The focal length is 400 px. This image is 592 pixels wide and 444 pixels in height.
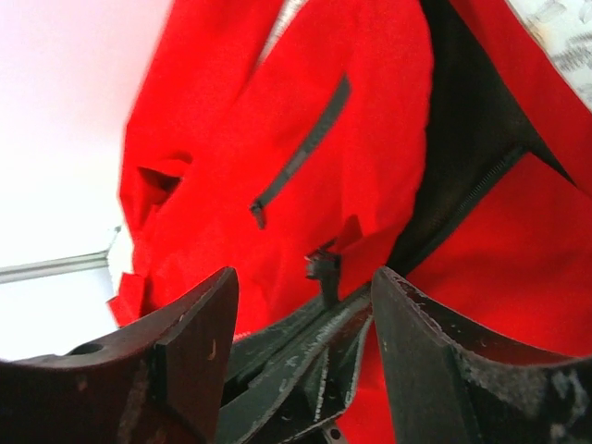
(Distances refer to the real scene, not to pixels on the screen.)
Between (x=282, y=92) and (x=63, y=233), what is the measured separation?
67.3 cm

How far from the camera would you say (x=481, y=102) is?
0.739 feet

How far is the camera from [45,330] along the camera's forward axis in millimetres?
884

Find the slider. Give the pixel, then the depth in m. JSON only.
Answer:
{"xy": [324, 265], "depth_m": 0.154}

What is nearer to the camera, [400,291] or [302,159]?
[400,291]

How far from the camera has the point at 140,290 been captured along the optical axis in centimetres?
59.9

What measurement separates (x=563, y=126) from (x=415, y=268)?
0.391 ft

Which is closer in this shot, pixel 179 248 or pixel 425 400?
pixel 425 400

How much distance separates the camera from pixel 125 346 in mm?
76

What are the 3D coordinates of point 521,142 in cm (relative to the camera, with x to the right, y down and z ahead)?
(12.1, -4.2, 21.0)

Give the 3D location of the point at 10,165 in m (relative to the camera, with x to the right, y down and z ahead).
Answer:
(-0.399, -0.079, 0.565)

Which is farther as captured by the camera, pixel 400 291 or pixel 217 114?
pixel 217 114

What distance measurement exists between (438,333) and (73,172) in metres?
0.672

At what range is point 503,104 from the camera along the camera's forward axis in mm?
216

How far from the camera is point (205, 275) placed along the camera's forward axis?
1.506 feet

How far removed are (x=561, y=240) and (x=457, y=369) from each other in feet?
0.563

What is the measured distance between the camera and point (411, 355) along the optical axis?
9.3 centimetres

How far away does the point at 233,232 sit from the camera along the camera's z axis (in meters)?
0.428
